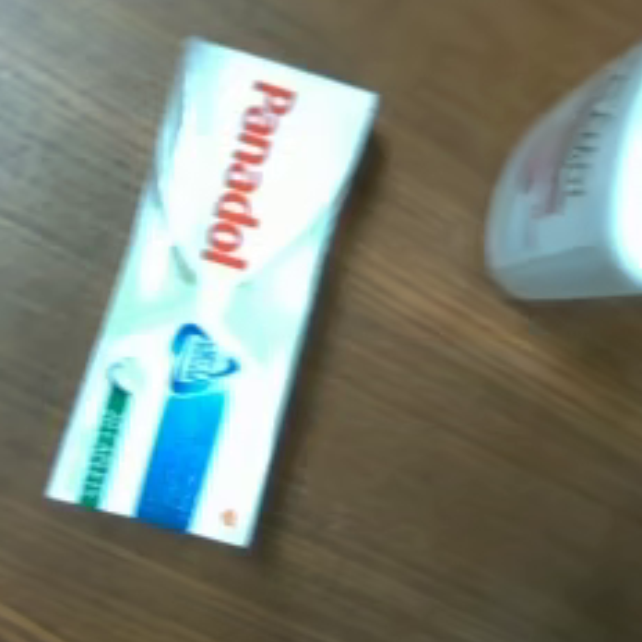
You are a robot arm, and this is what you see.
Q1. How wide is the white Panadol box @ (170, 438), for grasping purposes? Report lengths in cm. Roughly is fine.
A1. 5

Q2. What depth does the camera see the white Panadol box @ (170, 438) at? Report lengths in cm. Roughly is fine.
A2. 22

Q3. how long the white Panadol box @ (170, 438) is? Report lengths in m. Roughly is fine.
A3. 0.12

